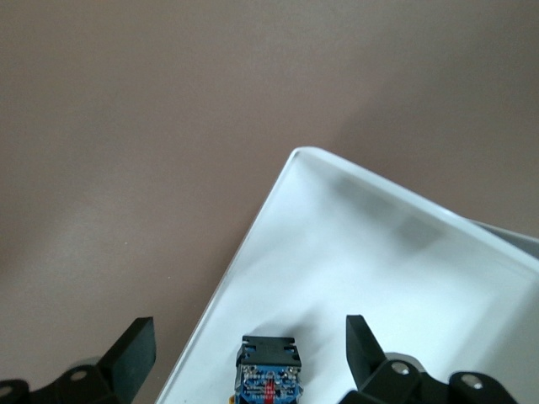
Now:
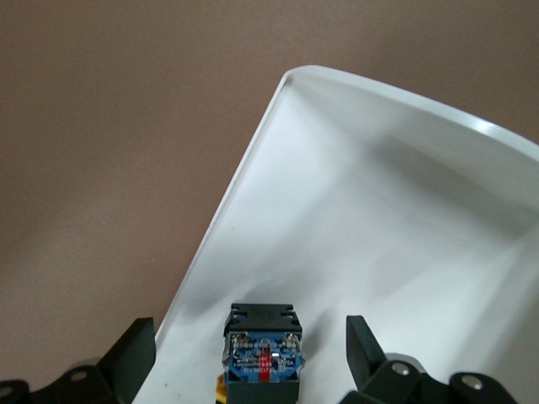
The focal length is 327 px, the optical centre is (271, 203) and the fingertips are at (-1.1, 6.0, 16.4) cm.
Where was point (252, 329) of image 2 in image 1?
[260, 363]
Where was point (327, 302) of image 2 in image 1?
[324, 336]
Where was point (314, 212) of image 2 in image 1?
[315, 261]
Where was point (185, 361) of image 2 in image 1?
[202, 382]
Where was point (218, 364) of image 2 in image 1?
[230, 387]
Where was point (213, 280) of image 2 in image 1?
[228, 316]
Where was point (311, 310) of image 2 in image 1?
[310, 343]
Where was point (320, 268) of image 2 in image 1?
[318, 307]
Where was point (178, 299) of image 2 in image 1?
[198, 331]
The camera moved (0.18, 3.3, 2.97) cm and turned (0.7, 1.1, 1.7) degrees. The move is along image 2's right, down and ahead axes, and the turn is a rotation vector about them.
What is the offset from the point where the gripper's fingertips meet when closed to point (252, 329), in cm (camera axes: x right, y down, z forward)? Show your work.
Same point in image 1: (260, 363)
Lens distortion: small
Corrected for the turn = (260, 363) rotated by (-0.7, -1.1, -1.7) degrees = (258, 368)
Shift in y = 368 - 329 = 39 px
Pixels from centre = 368 - 203 = 165 px
Depth = (focal length * move down - pixels from centre * move ahead) / shift = (327 * 3.3 - 165 * 2.97) / 39 = (1079.1 - 490.05) / 39 = 589.05 / 39 = 15.1 cm
Right of the camera = (x - centre x) * depth / focal length = (252 - 271) * 15.1 / 327 = -0.9 cm
Down from the camera = (y - centre y) * depth / focal length = (329 - 203) * 15.1 / 327 = 5.8 cm
Offset = (right, down, depth) - fingertips = (-0.9, 5.8, 15.1) - (-1.1, 6.0, 16.4) = (0.2, -0.2, -1.3) cm
Would closing now pinch that exact spot? yes
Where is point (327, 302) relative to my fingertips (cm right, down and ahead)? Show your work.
Same point in image 1: (324, 336)
Lens distortion: small
Corrected for the turn = (324, 336) rotated by (-0.7, -1.1, -1.7) degrees = (322, 339)
Shift in y = 339 - 302 = 37 px
Pixels from centre = 339 - 203 = 136 px
Depth = (focal length * move down - pixels from centre * move ahead) / shift = (327 * 3.3 - 136 * 2.97) / 37 = (1079.1 - 403.92) / 37 = 675.18 / 37 = 18.2 cm
Right of the camera = (x - centre x) * depth / focal length = (327 - 271) * 18.2 / 327 = 3.1 cm
Down from the camera = (y - centre y) * depth / focal length = (302 - 203) * 18.2 / 327 = 5.5 cm
Offset = (right, down, depth) - fingertips = (3.1, 5.5, 18.2) - (-1.1, 6.0, 16.4) = (4.2, -0.5, 1.8) cm
Would closing now pinch that exact spot? no
